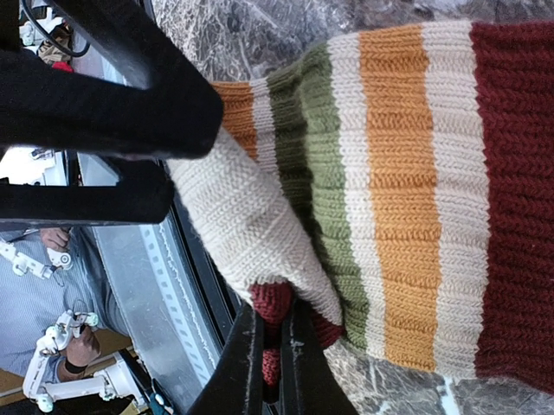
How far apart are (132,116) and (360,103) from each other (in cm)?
4.7

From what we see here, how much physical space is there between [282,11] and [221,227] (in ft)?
0.236

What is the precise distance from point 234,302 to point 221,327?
33mm

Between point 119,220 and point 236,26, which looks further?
point 236,26

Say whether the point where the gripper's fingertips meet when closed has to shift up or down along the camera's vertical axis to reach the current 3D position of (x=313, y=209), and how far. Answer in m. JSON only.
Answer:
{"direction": "up", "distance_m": 0.030}

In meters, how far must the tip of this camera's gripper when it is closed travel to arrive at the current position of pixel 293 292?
0.011

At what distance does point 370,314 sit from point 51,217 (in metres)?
0.088

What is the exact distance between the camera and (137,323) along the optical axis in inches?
15.82

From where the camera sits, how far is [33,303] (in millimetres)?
707

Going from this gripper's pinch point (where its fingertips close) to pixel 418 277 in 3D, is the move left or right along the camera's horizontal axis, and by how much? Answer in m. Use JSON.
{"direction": "right", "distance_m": 0.034}

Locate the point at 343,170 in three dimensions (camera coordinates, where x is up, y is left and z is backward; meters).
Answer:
(0.009, -0.017, -0.067)

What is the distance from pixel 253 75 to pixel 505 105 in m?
0.082

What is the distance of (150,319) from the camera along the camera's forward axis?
31.4cm

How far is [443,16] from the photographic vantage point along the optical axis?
0.162 feet

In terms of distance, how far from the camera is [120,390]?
28.06 inches

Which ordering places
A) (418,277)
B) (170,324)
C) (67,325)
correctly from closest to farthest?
(418,277), (170,324), (67,325)

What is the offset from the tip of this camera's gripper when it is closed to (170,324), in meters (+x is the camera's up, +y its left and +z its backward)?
(-0.076, 0.090, -0.165)

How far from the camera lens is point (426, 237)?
0.192ft

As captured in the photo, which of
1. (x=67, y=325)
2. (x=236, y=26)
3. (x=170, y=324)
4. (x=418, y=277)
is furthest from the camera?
(x=67, y=325)

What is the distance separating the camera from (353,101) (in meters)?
0.061

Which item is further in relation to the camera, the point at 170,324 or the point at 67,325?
the point at 67,325

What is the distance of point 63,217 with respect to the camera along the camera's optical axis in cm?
6.5

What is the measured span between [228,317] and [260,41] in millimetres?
140

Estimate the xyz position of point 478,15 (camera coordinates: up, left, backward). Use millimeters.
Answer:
(42, -45, -43)

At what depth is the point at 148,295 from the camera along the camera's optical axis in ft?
0.923

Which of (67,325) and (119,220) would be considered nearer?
(119,220)

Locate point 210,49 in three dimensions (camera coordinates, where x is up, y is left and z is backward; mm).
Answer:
(69, 25, -116)
